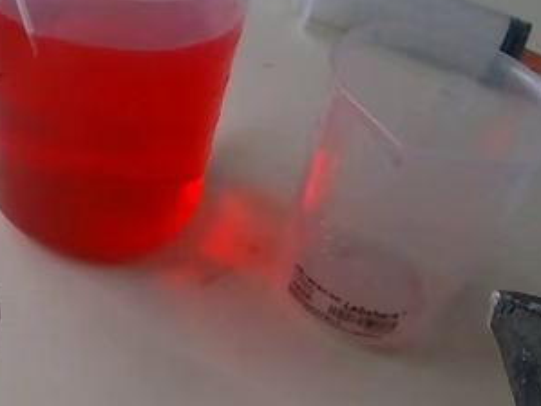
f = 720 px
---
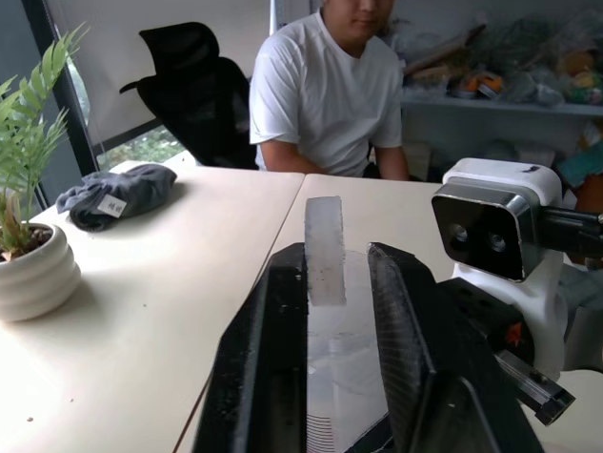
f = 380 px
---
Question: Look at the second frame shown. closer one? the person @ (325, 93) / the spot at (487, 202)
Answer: the spot at (487, 202)

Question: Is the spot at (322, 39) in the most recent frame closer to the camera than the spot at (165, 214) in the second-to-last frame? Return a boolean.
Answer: false

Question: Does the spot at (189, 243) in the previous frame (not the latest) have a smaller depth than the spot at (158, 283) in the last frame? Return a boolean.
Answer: true

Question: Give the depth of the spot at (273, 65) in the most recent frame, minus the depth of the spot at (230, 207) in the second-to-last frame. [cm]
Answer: 57.3 cm

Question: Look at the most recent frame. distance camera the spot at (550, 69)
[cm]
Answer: 132.0 cm

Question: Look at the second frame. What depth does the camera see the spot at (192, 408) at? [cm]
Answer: 30.2 cm

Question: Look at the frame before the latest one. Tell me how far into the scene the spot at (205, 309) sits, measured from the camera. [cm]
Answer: 25.2 cm

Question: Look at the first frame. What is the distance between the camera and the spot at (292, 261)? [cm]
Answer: 25.9 cm

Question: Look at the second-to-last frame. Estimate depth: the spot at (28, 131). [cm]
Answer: 21.7 cm

